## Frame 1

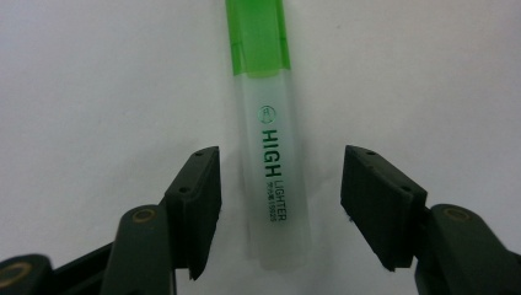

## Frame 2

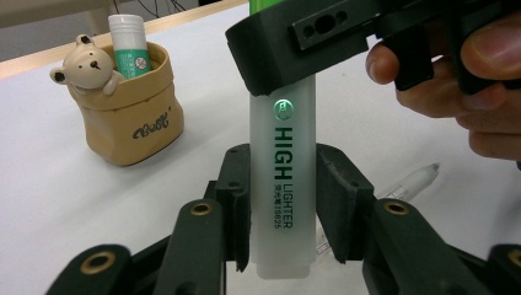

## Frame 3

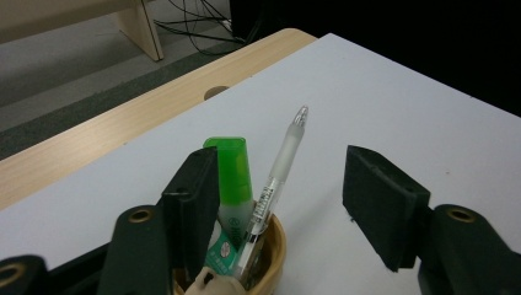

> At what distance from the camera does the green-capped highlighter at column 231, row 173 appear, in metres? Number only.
0.155
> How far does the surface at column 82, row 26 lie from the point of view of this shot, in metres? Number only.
1.906
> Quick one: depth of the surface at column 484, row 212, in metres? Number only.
0.262
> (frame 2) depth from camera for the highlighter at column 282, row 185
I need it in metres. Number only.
0.085
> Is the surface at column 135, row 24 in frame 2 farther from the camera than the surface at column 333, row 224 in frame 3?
No.
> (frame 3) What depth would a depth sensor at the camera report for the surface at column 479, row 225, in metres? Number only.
0.063
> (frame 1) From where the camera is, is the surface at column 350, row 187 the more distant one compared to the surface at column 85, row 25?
No.
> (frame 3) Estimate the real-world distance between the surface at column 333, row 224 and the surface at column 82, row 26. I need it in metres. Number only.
2.334
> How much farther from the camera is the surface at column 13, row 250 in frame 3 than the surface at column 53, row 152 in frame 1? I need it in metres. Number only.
0.115
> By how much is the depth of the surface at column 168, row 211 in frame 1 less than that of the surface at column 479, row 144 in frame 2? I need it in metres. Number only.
0.056
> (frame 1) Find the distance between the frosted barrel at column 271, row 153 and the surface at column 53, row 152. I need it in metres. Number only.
0.098
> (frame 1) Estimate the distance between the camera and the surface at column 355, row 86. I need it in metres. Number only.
0.121
